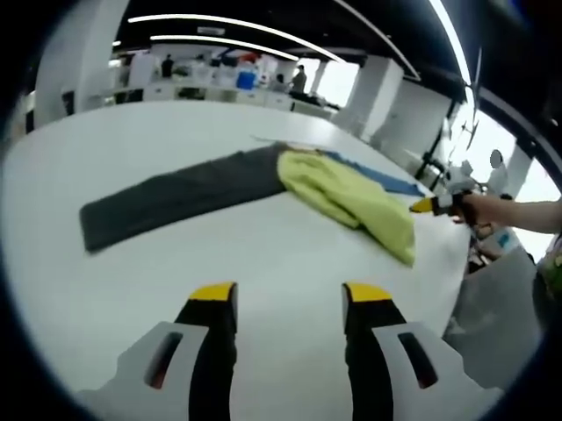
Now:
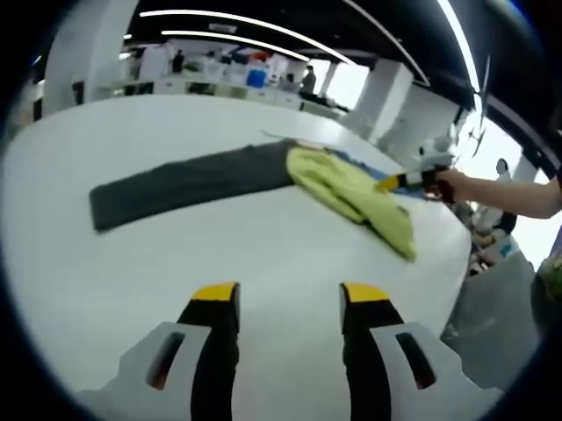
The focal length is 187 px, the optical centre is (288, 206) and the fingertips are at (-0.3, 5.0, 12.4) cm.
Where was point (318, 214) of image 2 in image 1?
[312, 221]
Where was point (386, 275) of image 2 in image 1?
[385, 279]
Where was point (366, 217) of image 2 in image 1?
[361, 222]
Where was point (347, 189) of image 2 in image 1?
[341, 194]
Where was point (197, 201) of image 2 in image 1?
[188, 215]
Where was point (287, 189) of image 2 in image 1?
[279, 196]
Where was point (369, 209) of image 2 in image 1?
[364, 213]
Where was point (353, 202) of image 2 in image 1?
[347, 206]
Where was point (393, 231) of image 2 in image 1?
[391, 235]
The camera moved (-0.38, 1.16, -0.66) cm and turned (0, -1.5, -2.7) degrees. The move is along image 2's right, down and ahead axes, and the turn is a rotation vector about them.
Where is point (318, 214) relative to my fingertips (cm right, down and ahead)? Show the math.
Match in image 1: (312, 221)
Lens distortion: small
With the camera's turn undone = (312, 221) rotated by (0, 1.5, 2.7) degrees = (316, 222)
Shift in y = 222 - 214 = 8 px, too small to triangulate
Depth by eye ~ 27.4 cm
Right of the camera = (x - centre x) * depth / focal length = (318 - 288) * 27.4 / 187 = 4.4 cm
Down from the camera = (y - centre y) * depth / focal length = (214 - 206) * 27.4 / 187 = 1.2 cm
Offset = (right, down, depth) - fingertips = (4.4, 1.2, 27.4) - (-0.3, 5.0, 12.4) = (4.7, -3.8, 15.0) cm
Would closing now pinch that exact spot? no
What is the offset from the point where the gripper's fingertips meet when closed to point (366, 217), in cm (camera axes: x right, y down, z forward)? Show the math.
Match in image 1: (361, 222)
Lens distortion: small
With the camera's turn undone = (361, 222) rotated by (0, 1.5, 2.7) degrees = (366, 226)
Shift in y = 226 - 217 = 9 px, too small to triangulate
Depth by eye ~ 28.7 cm
Right of the camera ~ 12.8 cm
Down from the camera ~ 1.8 cm
Offset = (right, down, depth) - fingertips = (12.8, 1.8, 28.7) - (-0.3, 5.0, 12.4) = (13.1, -3.2, 16.3) cm
Would closing now pinch that exact spot? no
